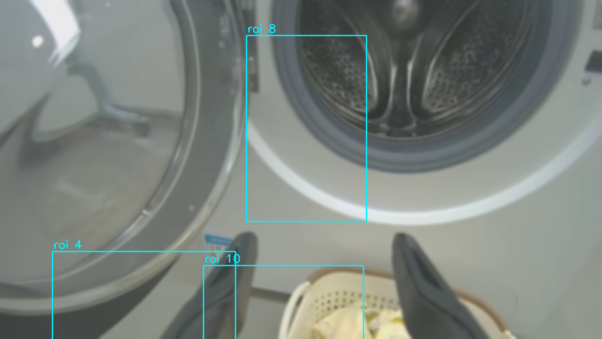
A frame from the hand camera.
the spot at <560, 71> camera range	36.7 centimeters
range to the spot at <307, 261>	57.5 centimeters
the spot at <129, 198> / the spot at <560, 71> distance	45.0 centimeters
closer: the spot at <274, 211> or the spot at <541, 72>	the spot at <541, 72>
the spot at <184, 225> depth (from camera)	29.5 centimeters
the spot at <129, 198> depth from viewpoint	31.1 centimeters
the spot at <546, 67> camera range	36.8 centimeters
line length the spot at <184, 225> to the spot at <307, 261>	31.8 centimeters
